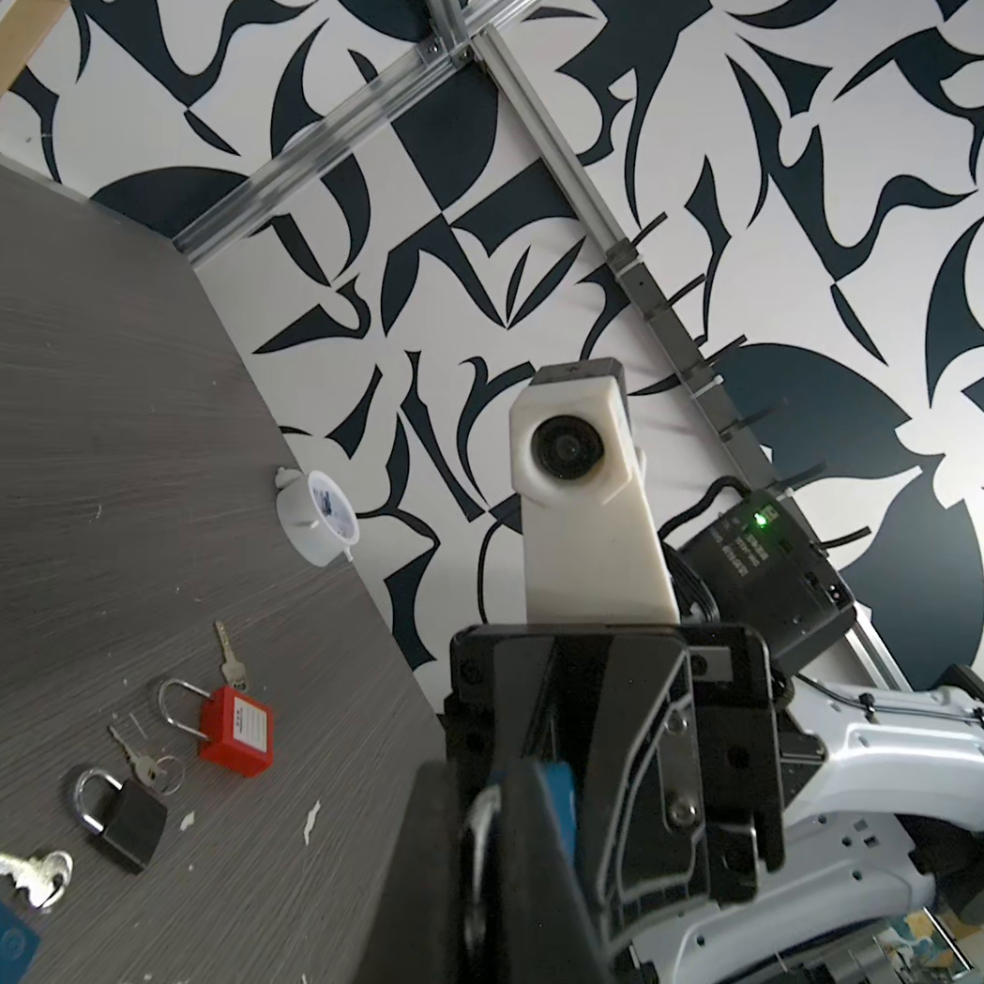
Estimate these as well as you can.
Does nudging the silver key at pixel 39,875 toward the right edge of the picture mean closing in on the red padlock at pixel 234,731 sideways?
Yes
Pulled directly away from the camera, would the red padlock at pixel 234,731 lead the way ahead of the silver key at pixel 39,875?
Yes
Which way would a fan aimed from the red padlock at pixel 234,731 at the silver key at pixel 39,875 push the air, left or right as seen by the camera?
Left
Holding the gripper still, which way must the black padlock at pixel 127,832 be shifted, left or right as the camera sees it, to end up at the gripper?
Right
